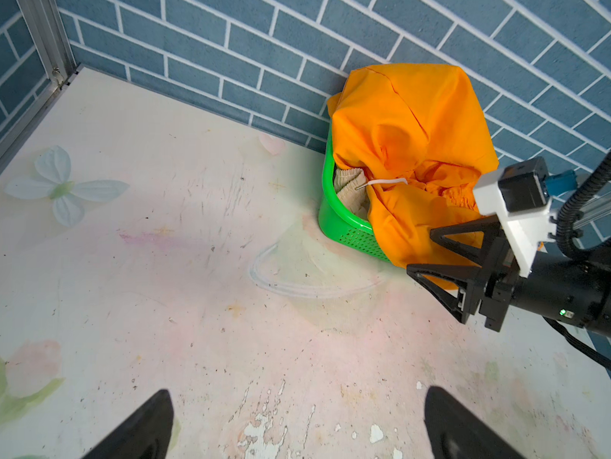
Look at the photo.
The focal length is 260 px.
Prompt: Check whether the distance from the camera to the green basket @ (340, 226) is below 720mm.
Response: yep

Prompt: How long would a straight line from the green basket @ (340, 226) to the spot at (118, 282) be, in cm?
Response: approx. 29.9cm

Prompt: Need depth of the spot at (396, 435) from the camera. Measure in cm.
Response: approx. 32.8cm

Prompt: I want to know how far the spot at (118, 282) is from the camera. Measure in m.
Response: approx. 0.292m

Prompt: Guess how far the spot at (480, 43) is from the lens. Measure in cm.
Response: approx. 41.9cm

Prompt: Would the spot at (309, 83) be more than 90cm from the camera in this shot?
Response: nope

